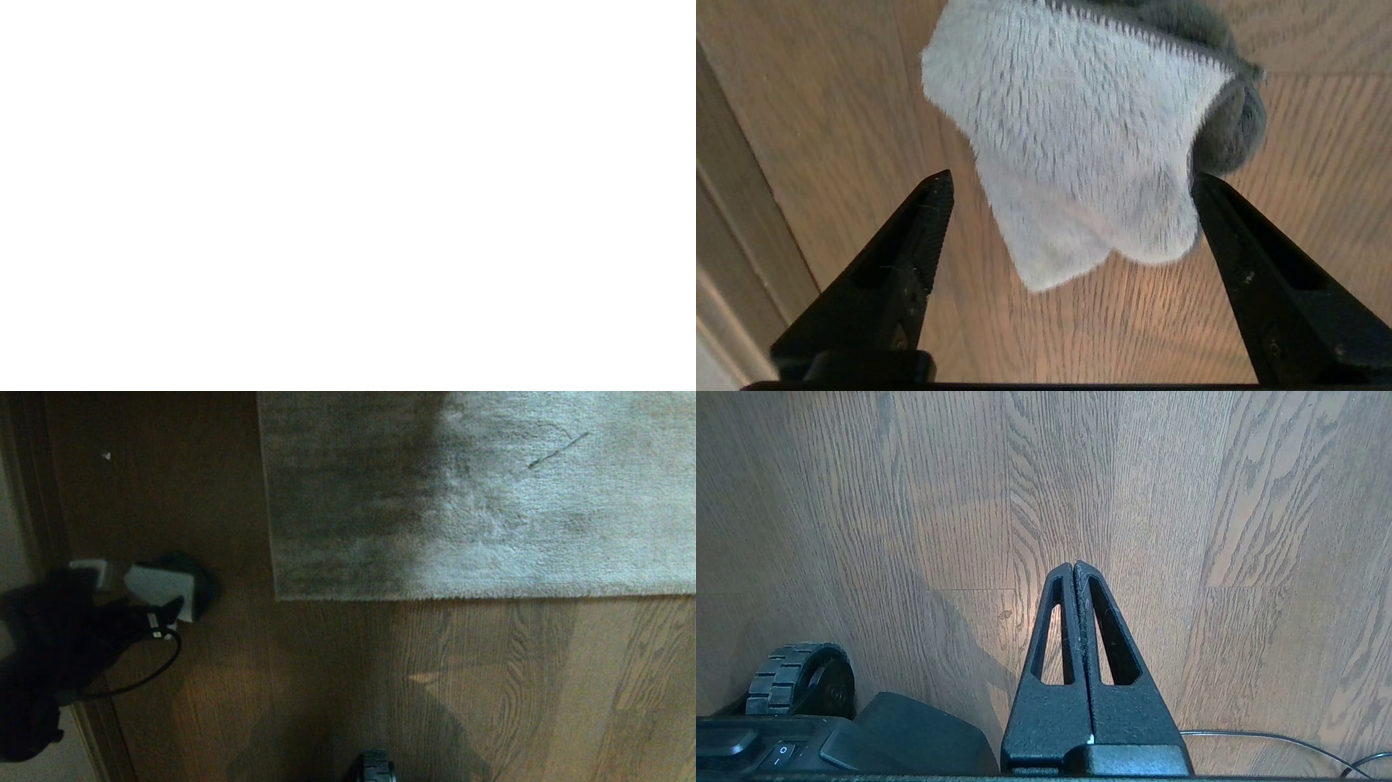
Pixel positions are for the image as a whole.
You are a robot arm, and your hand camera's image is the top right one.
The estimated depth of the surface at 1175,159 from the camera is 4.7 inches.
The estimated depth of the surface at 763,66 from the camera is 7.2 inches.
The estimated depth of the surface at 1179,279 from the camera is 8.8 inches.
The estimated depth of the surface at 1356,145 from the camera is 6.4 inches.
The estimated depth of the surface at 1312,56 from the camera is 5.8 inches.
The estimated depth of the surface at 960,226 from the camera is 8.9 inches.
